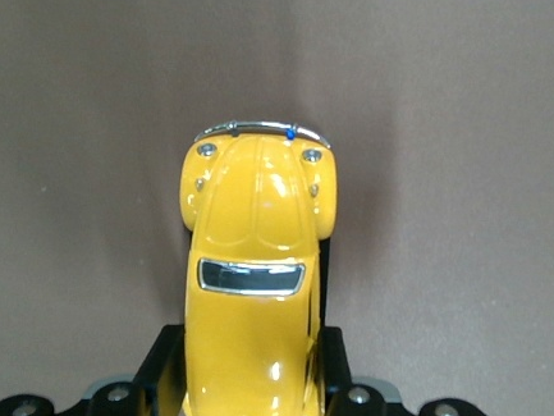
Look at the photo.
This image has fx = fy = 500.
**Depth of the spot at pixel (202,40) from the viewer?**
15.5 centimeters

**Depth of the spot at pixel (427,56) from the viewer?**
15.1 centimeters

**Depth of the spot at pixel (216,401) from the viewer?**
13.9 centimeters

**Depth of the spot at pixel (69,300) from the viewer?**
17.9 centimeters

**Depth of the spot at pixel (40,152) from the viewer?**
16.8 centimeters

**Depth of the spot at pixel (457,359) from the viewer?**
17.3 centimeters

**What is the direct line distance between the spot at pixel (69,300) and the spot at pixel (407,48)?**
14.4 centimeters

